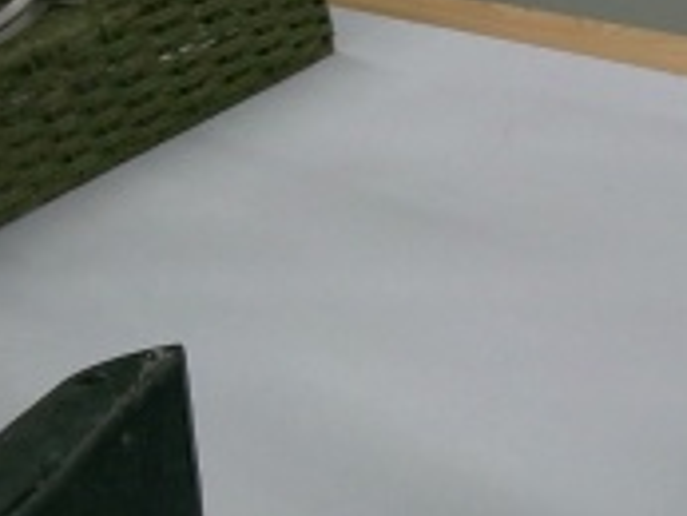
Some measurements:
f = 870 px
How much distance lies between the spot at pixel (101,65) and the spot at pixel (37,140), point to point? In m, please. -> 0.050 m
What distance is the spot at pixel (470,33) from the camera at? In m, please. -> 0.567 m
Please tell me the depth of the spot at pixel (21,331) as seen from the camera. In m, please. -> 0.387 m
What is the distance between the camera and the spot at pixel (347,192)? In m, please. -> 0.430 m
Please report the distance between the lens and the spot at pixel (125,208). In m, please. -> 0.457 m
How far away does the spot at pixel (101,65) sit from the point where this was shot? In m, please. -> 0.476 m
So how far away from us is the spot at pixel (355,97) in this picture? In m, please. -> 0.516 m
